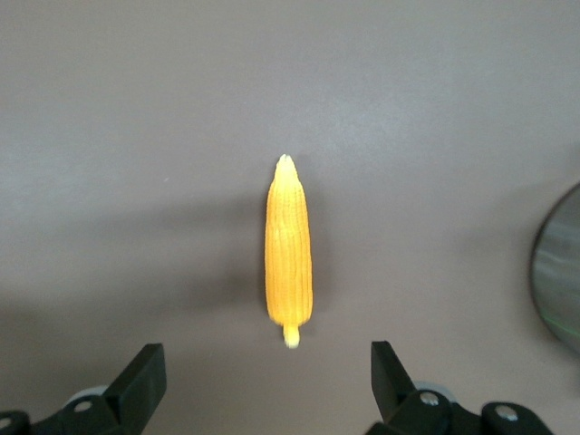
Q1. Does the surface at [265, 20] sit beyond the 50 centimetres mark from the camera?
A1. Nope

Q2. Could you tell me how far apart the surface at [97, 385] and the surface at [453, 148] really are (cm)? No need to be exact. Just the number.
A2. 50

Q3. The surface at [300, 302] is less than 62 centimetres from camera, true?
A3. Yep

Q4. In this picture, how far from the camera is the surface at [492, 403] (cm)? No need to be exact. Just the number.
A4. 10

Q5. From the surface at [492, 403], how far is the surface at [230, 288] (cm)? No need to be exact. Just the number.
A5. 33

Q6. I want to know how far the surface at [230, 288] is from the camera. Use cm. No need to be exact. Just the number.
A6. 40

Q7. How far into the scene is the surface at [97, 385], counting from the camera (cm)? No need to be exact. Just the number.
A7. 43

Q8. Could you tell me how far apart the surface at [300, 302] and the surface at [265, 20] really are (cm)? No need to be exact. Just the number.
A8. 29

